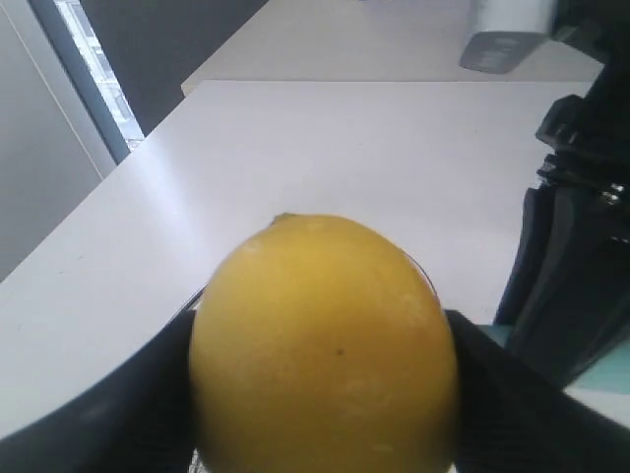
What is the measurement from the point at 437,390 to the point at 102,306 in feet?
1.630

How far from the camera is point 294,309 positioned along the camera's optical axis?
0.089 metres

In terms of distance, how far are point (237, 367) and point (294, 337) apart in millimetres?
12

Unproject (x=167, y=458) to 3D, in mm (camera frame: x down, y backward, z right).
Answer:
(44, -89, -26)

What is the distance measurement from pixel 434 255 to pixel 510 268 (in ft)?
0.224

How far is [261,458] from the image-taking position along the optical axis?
0.274ft

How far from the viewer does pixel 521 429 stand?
71 millimetres

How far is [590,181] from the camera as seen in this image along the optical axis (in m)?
0.156

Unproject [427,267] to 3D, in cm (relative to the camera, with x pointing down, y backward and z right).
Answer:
(5.0, -46.3, 10.9)

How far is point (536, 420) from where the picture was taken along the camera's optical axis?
0.072 meters

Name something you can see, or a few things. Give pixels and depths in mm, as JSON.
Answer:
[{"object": "lemon", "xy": [323, 344], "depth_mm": 86}]

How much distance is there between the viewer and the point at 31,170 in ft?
2.939

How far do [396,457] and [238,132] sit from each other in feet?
2.240

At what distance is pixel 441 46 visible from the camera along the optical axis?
0.806m

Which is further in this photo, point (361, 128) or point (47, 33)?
point (47, 33)

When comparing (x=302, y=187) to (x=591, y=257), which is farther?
(x=302, y=187)

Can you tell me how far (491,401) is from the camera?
0.082m

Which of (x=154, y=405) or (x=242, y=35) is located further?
(x=242, y=35)
